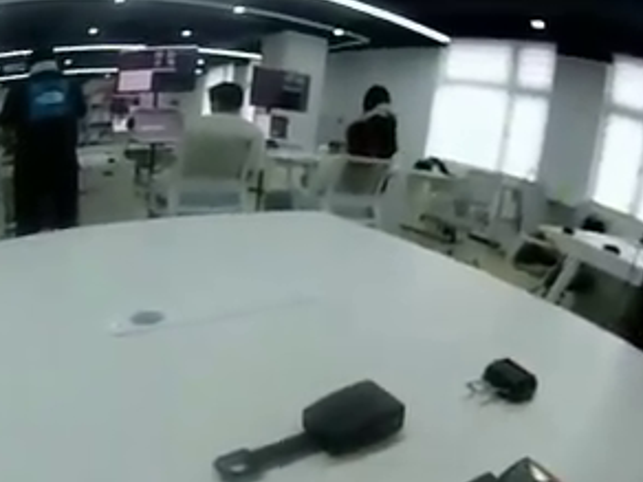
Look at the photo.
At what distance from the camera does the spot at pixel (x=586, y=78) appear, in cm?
328.9 cm
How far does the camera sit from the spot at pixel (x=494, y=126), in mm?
3982 mm
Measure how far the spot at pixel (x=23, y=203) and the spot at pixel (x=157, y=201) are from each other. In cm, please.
87.9 cm
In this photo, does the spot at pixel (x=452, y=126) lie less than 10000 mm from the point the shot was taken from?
yes
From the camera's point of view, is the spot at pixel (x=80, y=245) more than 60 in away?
no
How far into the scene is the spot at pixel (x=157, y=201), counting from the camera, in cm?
293.3 cm
